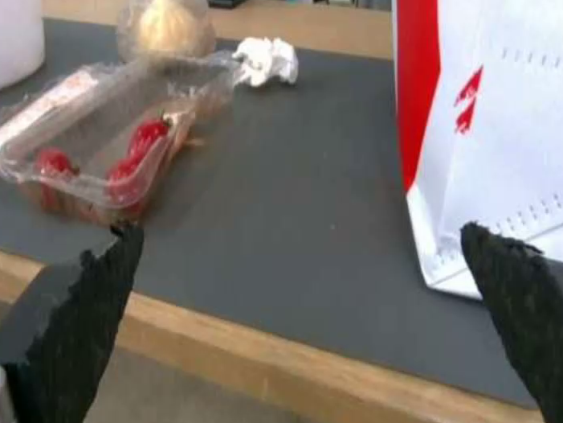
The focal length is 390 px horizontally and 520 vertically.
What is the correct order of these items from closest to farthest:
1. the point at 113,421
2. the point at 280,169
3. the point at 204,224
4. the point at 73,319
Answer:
the point at 73,319 < the point at 204,224 < the point at 280,169 < the point at 113,421

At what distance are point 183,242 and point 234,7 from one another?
0.53m

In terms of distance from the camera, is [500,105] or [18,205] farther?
[18,205]

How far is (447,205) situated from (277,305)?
0.316 feet

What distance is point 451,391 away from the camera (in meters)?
0.18

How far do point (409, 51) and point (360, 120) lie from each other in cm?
15.8

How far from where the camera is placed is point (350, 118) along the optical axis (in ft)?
1.26

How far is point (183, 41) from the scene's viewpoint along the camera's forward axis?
43.6 cm

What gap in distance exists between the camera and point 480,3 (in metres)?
0.17

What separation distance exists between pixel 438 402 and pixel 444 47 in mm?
123

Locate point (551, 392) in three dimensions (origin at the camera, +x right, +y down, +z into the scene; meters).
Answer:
(0.062, 0.031, 0.090)

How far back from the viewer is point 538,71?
0.547 feet

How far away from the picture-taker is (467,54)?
0.18 m

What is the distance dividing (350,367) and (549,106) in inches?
4.77

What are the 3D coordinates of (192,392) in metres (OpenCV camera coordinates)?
(-0.236, 0.359, 1.011)

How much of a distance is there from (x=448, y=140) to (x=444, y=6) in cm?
4.6

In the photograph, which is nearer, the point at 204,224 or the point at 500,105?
the point at 500,105

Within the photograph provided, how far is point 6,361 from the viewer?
2.99 inches

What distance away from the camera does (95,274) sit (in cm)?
10.4

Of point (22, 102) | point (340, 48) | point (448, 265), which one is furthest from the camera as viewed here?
point (340, 48)

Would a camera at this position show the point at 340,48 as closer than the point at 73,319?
No

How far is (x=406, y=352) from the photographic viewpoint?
0.19 m

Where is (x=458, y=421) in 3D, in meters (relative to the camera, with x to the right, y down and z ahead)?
(0.076, 0.068, 0.166)
